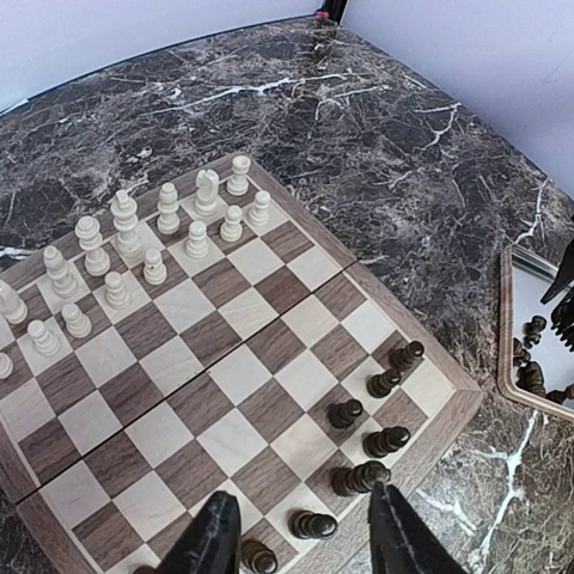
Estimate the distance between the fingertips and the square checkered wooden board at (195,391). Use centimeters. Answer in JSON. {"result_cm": 15.4}
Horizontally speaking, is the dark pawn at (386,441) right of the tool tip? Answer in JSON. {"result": true}
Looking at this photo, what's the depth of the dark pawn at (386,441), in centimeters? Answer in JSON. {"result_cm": 21.2}
